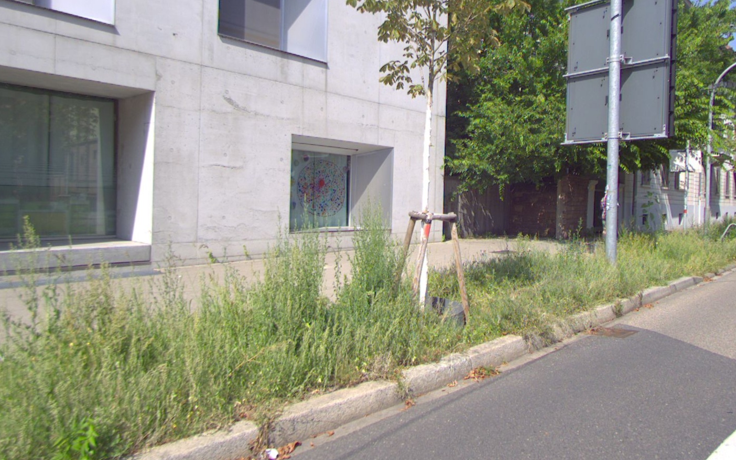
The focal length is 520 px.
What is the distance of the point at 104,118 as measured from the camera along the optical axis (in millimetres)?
10295

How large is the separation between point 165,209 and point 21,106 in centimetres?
302

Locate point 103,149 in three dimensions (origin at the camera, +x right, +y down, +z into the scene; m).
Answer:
(-5.14, -1.53, 10.30)

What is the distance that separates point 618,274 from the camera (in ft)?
26.3

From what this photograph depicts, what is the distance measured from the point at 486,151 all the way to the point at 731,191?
31183mm

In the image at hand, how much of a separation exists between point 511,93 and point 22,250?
16453 millimetres

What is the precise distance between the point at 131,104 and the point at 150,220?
2.25 m

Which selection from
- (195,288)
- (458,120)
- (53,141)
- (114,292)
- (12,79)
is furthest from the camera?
(458,120)

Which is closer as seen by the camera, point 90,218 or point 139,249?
point 139,249

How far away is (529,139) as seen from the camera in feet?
49.6

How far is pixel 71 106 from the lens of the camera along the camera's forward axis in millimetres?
9887

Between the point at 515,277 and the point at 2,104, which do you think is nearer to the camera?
the point at 515,277

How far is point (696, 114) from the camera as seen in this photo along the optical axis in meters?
15.9

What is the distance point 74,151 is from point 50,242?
5.58 feet

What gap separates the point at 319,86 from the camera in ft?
38.8

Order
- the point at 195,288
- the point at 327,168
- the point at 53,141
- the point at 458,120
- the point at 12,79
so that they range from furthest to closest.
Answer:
the point at 458,120 > the point at 327,168 > the point at 53,141 > the point at 12,79 > the point at 195,288

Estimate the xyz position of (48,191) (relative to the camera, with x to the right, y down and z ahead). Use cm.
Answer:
(-580, -69, 970)

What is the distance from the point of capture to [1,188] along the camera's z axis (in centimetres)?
920

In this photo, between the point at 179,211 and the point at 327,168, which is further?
the point at 327,168

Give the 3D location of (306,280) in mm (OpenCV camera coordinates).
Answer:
(-997, 797, 8678)

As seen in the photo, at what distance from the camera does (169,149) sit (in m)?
9.57

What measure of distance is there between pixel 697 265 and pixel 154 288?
421 inches

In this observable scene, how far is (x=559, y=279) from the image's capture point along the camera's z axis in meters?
7.23
